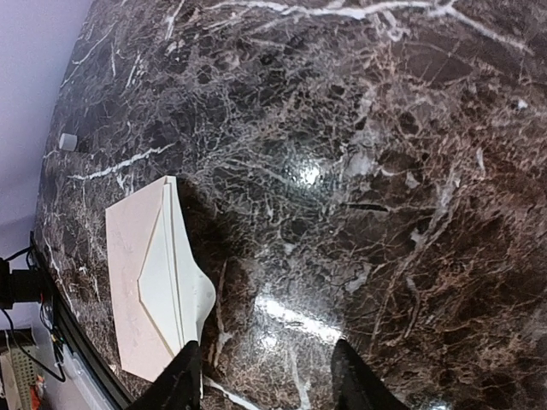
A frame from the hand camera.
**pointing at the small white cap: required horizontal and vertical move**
left 283 millimeters / up 19 millimeters

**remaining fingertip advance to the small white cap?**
approx. 286 millimeters

